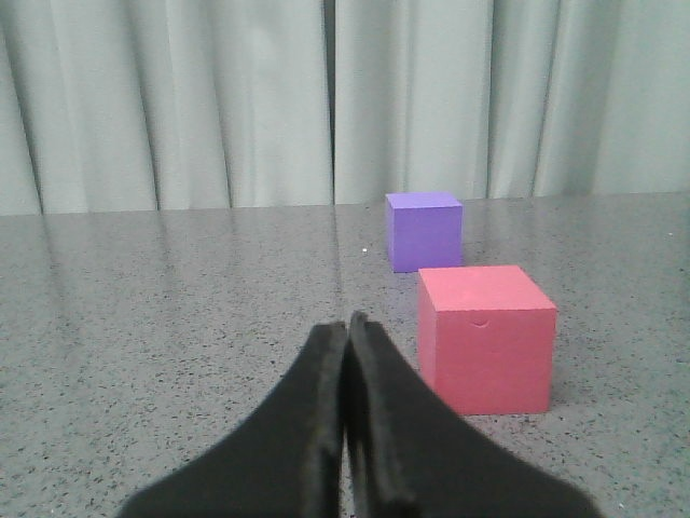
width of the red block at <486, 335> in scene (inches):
2.9
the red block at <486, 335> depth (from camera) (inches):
10.3
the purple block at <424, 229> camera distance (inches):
18.2
